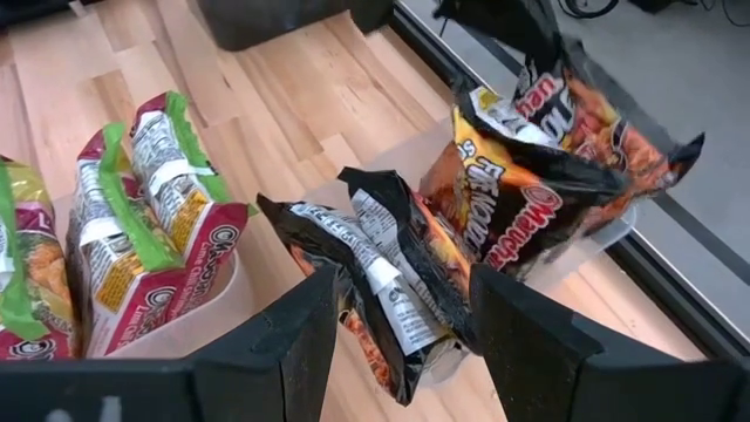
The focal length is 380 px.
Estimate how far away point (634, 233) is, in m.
0.310
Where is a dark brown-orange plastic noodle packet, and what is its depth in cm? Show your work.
Location: (387, 317)
Edge pixels: (287, 202), (423, 370)
Size in the image = √((423 - 287)² + (370 - 202)²) = 216 px
Real size ≈ 10.2 cm
Distance = focal length · real size / size in the image = 380 · 10.2 / 216 = 17.9 cm
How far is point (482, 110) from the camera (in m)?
0.232
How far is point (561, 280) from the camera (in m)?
0.307
